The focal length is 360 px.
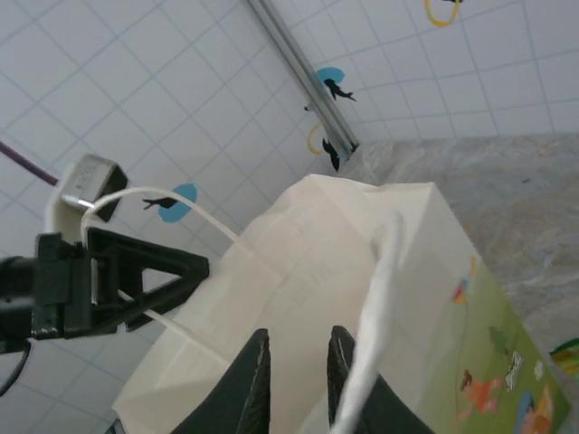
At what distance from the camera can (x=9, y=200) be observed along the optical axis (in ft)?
1.65

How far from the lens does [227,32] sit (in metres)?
0.66

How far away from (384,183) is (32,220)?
576 mm

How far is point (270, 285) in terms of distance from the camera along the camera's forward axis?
25.3 cm

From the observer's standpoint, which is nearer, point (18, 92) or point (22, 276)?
point (22, 276)

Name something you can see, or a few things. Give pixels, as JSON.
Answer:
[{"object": "paper", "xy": [362, 235]}, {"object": "white handle", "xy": [375, 299]}]

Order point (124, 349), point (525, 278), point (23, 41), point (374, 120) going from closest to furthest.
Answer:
point (525, 278), point (23, 41), point (124, 349), point (374, 120)

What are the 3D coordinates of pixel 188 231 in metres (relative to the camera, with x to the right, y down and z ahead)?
(-0.196, 0.027, 0.665)

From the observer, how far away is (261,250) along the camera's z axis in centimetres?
25.0

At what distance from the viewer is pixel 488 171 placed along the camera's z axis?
1.721 feet

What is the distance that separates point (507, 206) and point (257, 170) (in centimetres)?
45.6

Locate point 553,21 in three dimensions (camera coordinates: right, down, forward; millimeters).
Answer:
(312, -236, 421)

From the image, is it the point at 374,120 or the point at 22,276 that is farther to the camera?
the point at 374,120

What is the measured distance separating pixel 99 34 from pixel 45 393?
572 millimetres

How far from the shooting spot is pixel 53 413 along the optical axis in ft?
1.87

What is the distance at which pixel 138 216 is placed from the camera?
1.997 ft

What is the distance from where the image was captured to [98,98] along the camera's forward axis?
21.63 inches

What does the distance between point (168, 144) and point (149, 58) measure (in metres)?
0.14
